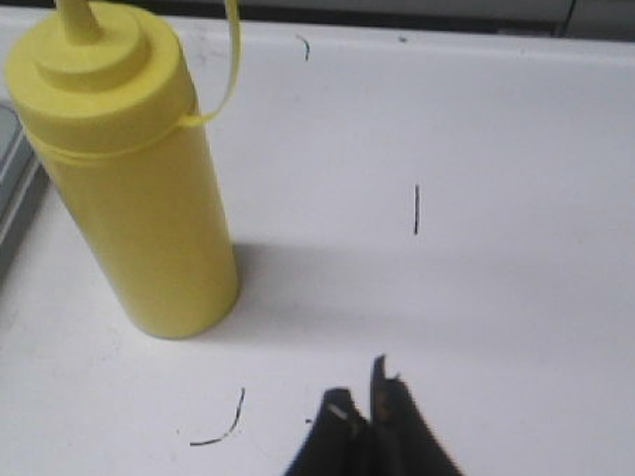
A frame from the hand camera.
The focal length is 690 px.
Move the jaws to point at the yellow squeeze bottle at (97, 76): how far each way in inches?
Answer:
left by 3.5 in / up by 1.7 in
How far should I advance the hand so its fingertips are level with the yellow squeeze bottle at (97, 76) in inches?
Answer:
5.4 in
